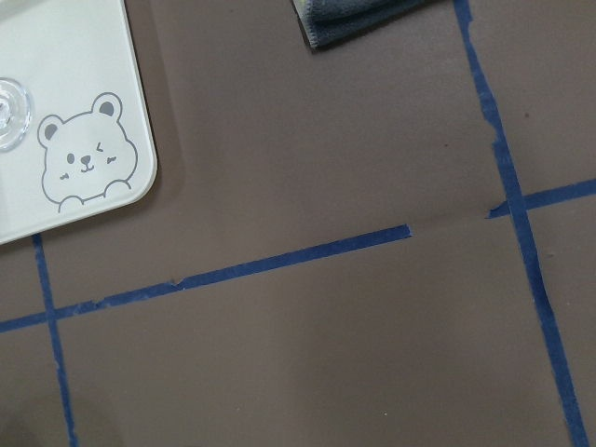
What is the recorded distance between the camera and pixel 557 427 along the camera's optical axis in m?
0.282

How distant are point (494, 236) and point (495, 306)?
0.048m

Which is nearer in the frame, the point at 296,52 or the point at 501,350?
the point at 501,350

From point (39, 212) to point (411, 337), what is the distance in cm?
34.3

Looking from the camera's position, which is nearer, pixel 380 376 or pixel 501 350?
pixel 501 350

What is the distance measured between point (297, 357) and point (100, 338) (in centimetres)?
18.0

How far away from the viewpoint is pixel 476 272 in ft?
0.976

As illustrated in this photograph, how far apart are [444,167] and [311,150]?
98mm

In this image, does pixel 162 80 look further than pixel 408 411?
Yes

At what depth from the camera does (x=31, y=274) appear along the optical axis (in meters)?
0.400

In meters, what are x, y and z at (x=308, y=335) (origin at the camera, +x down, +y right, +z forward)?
(0.087, 0.007, 0.328)

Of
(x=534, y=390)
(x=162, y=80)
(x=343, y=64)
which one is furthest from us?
(x=162, y=80)

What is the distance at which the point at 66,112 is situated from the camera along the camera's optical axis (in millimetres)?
392

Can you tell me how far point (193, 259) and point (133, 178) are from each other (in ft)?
0.290

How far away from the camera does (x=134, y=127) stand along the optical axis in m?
0.371

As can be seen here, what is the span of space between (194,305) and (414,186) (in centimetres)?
19.9

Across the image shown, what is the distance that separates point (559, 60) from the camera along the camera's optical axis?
0.944 feet

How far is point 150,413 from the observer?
1.188 feet

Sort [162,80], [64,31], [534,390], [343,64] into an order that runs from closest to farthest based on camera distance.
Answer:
[534,390] → [343,64] → [162,80] → [64,31]

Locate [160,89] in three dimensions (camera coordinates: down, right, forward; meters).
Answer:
(-0.113, -0.118, 0.368)

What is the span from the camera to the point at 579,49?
0.285 metres

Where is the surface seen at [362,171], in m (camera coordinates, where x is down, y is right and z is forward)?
(-0.037, 0.047, 0.320)

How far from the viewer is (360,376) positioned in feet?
1.039
